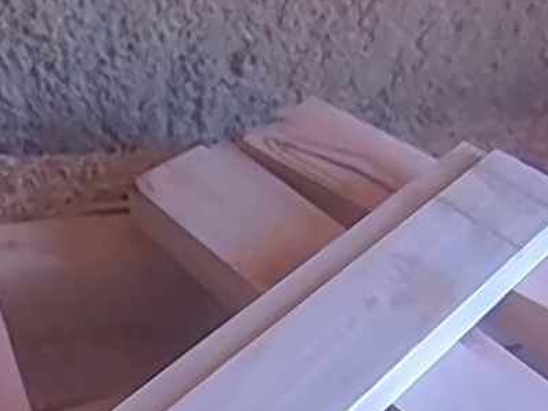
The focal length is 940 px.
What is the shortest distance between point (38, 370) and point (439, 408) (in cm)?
37.8

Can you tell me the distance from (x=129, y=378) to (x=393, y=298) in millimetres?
301

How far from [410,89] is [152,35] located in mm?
303

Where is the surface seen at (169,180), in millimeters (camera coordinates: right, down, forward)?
(-90, -21, 817)

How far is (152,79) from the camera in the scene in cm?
100.3

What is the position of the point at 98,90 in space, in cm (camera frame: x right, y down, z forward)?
(-18.2, -11.8, 99.5)

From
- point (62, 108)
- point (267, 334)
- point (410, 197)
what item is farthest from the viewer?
point (62, 108)

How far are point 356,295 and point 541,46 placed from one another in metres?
0.571

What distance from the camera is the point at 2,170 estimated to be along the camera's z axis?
0.914m

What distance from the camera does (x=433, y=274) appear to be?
0.667m

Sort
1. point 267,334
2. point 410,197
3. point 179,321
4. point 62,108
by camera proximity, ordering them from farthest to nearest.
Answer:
point 62,108 → point 179,321 → point 410,197 → point 267,334

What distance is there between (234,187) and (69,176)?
0.187 m

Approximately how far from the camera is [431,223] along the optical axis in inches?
27.88

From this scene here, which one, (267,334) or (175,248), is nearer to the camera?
(267,334)

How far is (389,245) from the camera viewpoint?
0.687 metres

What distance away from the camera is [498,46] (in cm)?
107.5

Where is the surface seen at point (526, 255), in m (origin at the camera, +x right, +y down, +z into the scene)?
(0.193, 0.038, 0.715)

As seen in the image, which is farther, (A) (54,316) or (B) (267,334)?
(A) (54,316)

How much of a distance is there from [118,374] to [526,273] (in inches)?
14.56

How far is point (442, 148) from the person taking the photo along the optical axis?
1.129m

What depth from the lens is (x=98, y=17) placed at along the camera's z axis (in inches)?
36.94

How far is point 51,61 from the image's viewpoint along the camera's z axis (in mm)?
961
